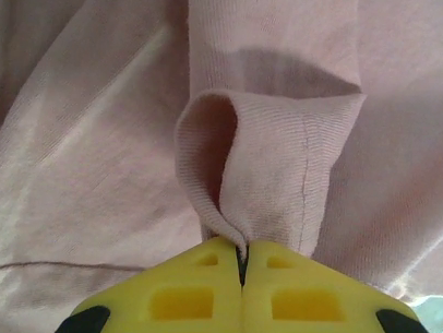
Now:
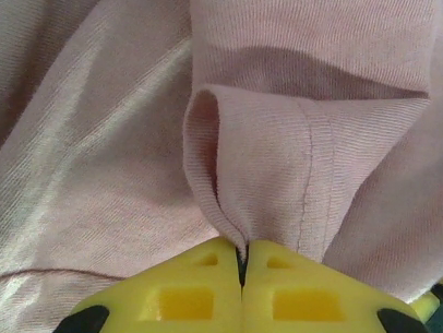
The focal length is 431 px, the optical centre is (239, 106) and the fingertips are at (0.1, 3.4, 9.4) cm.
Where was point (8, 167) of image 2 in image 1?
out of view
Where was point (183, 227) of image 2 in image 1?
[135, 221]
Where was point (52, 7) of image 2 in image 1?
[7, 62]
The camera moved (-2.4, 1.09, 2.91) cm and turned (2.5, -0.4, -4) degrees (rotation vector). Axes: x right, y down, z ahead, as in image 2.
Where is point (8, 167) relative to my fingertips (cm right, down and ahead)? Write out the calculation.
Same point in image 1: out of view, so can't triangulate
Depth by eye ≈ 9.7 cm
Right of the camera = (x − centre x) × depth / focal length = (8 − 239) × 9.7 / 431 = -5.2 cm
Down from the camera = (y − centre y) × depth / focal length = (167 − 106) × 9.7 / 431 = 1.4 cm
Offset = (right, down, depth) − fingertips = (-5.2, 1.4, 9.7) − (0.1, 3.4, 9.4) = (-5.3, -2.0, 0.3) cm
Would closing now pinch that exact spot? no
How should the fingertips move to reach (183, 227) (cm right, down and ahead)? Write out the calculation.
Same point in image 1: (135, 221)
Lens distortion: small
Without the rotation = (135, 221) rotated by (-2.5, 0.4, 4) degrees = (128, 234)
Parallax in x = 128 − 183 = -55 px
Pixels from centre = 128 − 239 = -111 px
Depth = (focal length × move right − pixels from centre × move ahead) / parallax = (431 × (-2.4) − (-111) × 2.91) / (-55) = (-1034.4 − (-323.01)) / (-55) = -711.39 / (-55) = 12.9 cm
Right of the camera = (x − centre x) × depth / focal length = (183 − 239) × 12.9 / 431 = -1.7 cm
Down from the camera = (y − centre y) × depth / focal length = (227 − 106) × 12.9 / 431 = 3.6 cm
Offset = (right, down, depth) − fingertips = (-1.7, 3.6, 12.9) − (0.1, 3.4, 9.4) = (-1.8, 0.2, 3.5) cm
Would closing now pinch that exact spot? no
